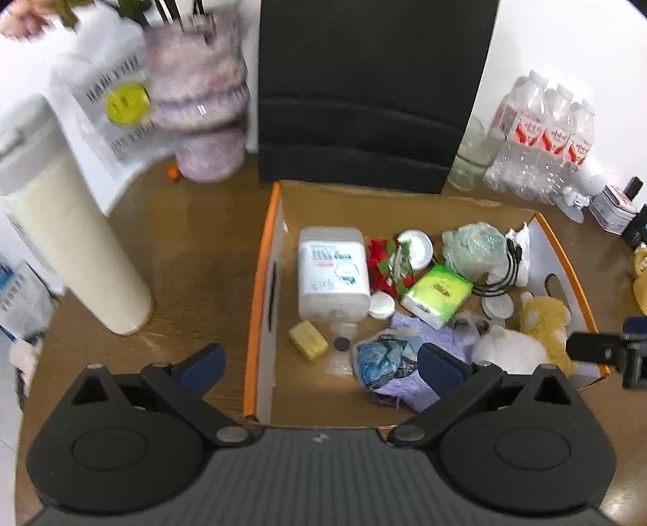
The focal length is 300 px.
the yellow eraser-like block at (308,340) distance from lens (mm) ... 263
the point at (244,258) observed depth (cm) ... 32.9
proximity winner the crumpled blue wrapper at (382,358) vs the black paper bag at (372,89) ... crumpled blue wrapper
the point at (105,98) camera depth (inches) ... 12.0
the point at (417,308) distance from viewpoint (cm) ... 28.2
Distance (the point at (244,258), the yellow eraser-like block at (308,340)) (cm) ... 12.6
